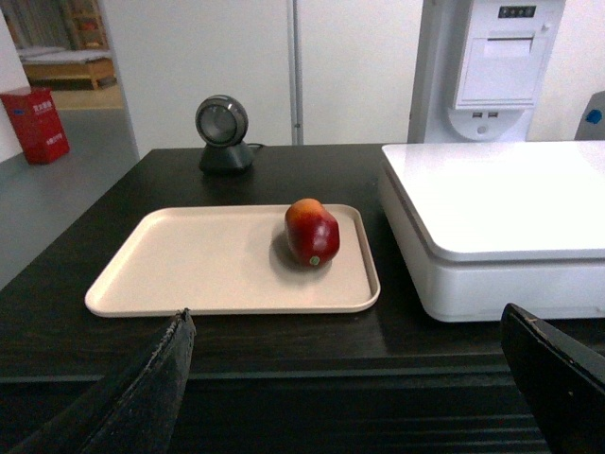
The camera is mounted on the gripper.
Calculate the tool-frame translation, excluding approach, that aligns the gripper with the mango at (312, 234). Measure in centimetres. left by 0.7 cm, down by 14.0 cm
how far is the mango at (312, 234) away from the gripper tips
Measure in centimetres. approx. 31.6 cm
